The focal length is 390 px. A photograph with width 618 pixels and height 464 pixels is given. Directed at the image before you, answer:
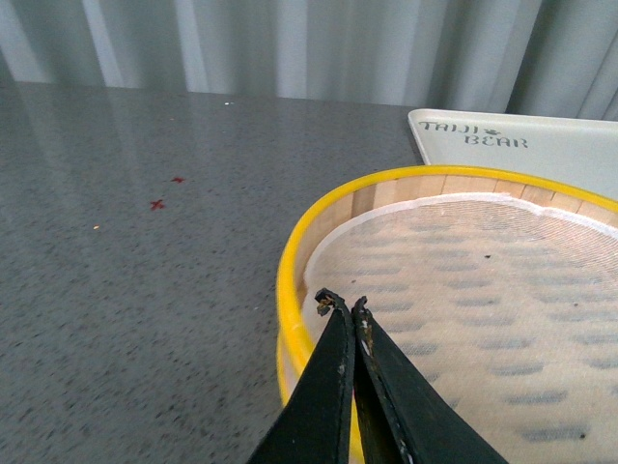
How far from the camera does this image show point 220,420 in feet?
0.586

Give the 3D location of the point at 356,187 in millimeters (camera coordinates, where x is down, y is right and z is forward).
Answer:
(-31, 30, 237)

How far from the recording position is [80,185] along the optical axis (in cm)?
36.7

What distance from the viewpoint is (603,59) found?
531 mm

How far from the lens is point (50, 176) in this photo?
0.380m

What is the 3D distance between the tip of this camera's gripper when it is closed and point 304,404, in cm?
3.8

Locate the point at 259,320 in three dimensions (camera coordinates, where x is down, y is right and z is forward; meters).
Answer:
(0.050, -0.030, 0.231)

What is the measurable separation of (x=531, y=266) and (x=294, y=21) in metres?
0.481

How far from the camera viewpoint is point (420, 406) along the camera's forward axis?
65 millimetres

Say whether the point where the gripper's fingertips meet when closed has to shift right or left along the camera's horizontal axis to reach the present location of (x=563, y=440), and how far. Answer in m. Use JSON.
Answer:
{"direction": "right", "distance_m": 0.089}

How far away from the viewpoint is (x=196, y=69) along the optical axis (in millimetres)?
601

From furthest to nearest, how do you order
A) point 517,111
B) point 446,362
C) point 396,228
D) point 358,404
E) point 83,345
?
point 517,111, point 396,228, point 83,345, point 446,362, point 358,404

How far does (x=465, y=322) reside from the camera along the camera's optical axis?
197 millimetres

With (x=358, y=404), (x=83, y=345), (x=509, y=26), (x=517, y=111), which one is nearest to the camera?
(x=358, y=404)

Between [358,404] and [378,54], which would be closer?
[358,404]

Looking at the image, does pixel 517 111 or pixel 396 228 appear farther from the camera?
pixel 517 111

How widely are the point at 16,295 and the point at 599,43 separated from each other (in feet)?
2.323

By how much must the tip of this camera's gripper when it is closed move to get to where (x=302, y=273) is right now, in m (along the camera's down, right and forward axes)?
(-0.004, -0.012, 0.082)

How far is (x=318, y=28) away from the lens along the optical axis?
1.832 feet

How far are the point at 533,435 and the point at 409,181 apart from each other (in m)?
0.159

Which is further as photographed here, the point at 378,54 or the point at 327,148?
the point at 378,54

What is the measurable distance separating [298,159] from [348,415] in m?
0.388

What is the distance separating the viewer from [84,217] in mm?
320

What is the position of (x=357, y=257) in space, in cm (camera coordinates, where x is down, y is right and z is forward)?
(1.2, 3.0, 23.3)

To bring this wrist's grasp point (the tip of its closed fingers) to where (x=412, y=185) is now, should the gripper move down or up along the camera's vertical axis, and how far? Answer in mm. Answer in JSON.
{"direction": "up", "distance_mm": 56}

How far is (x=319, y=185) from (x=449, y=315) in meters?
0.210
